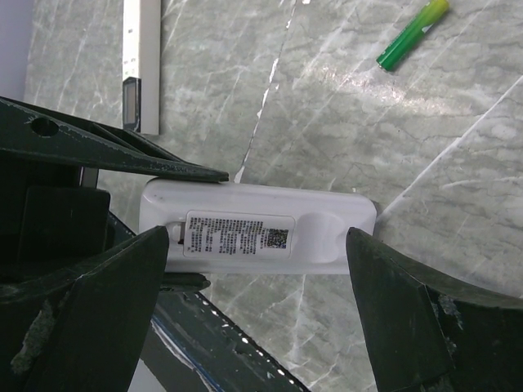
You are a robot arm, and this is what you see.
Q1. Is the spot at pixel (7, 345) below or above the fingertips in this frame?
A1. The spot at pixel (7, 345) appears below the fingertips in the frame.

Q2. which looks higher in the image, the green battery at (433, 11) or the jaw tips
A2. The green battery at (433, 11) is higher in the image.

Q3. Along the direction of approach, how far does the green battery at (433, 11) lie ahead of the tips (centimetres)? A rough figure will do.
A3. Roughly 10 cm.

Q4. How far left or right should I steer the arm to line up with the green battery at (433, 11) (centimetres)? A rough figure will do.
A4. About 9 cm to the right, I think.

